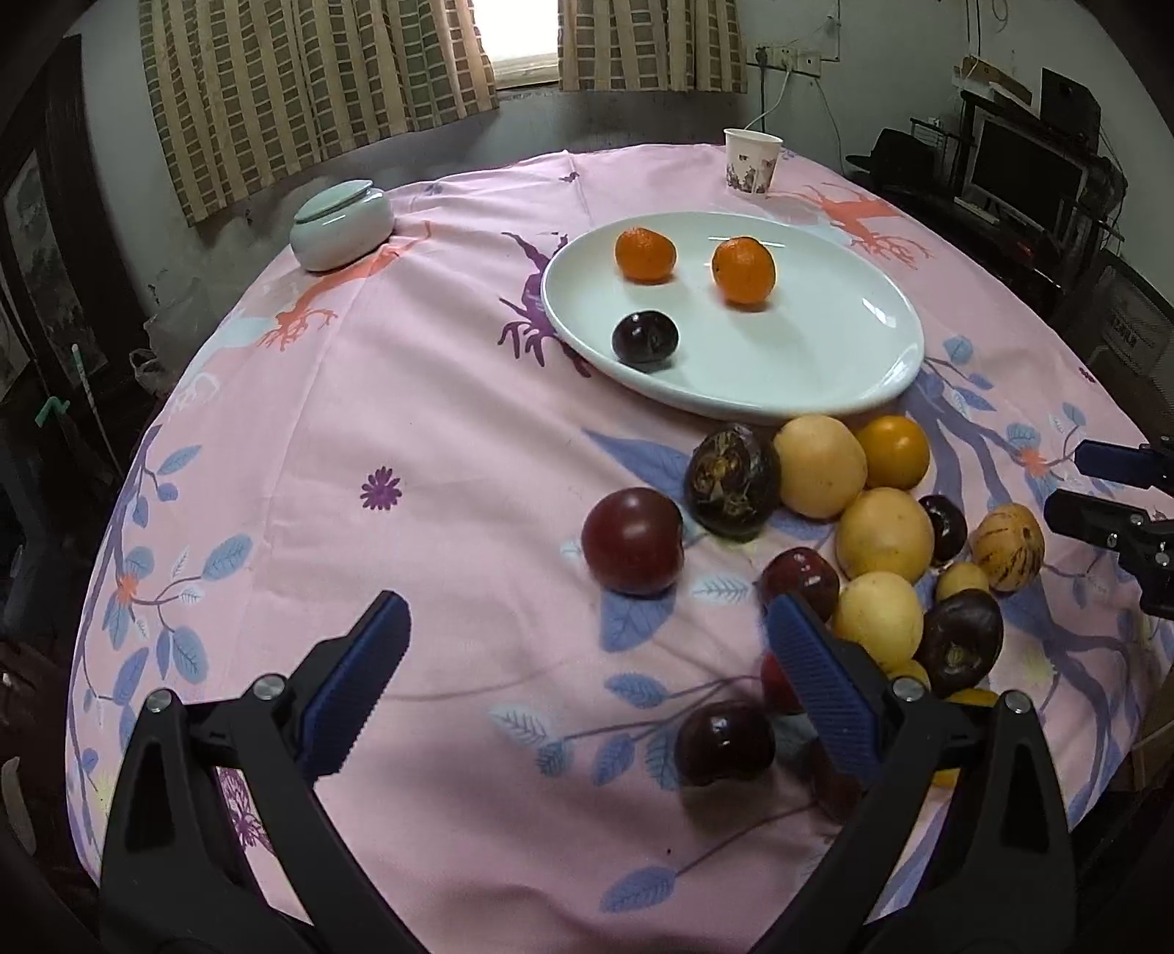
(1) Tell me how wide the dark red fruit seen at (x=633, y=551) is.
Solution: 1.5 inches
(2) Find the distance between the paper cup and the camera.
Solution: 15.8 inches
(3) How far is it from the dark red fruit seen at (x=633, y=551) over to the paper cup seen at (x=752, y=153)?
Solution: 19.3 inches
